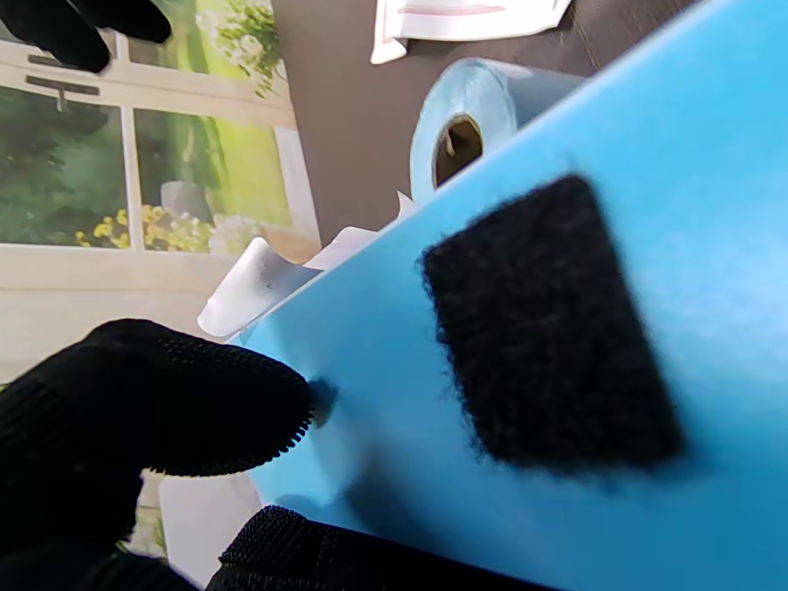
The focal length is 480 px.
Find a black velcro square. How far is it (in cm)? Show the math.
Position in the image: (548, 328)
Edge pixels: (495, 208), (591, 472)
Apparent size = sqrt((591 - 495)^2 + (472 - 208)^2) = 281 px
Actual size: about 3.3 cm
Distance = focal length * actual size / apparent size = 480 * 3.3 / 281 = 5.6 cm
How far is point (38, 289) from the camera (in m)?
0.42
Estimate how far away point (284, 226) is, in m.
0.58
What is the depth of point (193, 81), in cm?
62.2
